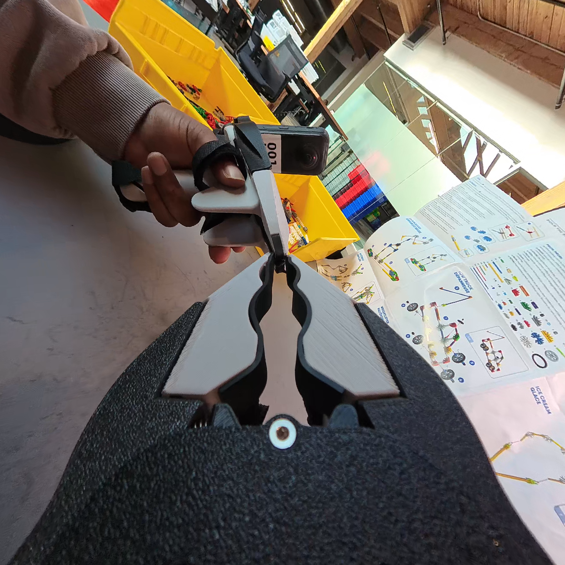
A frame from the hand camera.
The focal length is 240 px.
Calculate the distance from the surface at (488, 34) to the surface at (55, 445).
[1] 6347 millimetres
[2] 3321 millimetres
1
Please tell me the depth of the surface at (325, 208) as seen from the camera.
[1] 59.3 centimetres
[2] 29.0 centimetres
1
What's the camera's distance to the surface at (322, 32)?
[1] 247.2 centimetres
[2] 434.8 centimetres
2
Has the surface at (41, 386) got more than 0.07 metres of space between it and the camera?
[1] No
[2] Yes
2
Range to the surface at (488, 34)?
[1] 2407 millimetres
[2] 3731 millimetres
2
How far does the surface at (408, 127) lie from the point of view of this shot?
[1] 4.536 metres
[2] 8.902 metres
1
